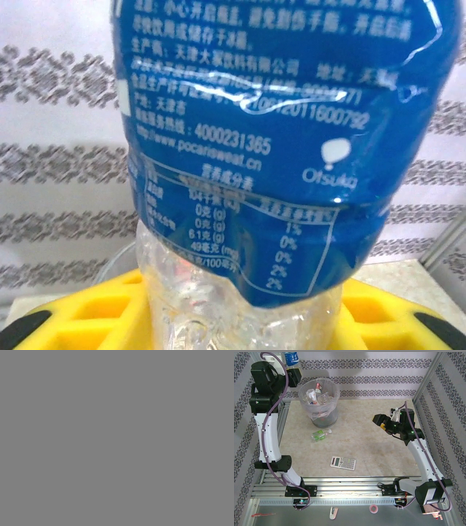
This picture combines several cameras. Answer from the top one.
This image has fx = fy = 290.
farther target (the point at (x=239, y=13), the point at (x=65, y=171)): the point at (x=65, y=171)
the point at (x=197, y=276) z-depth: 6 cm
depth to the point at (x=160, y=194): 6 cm
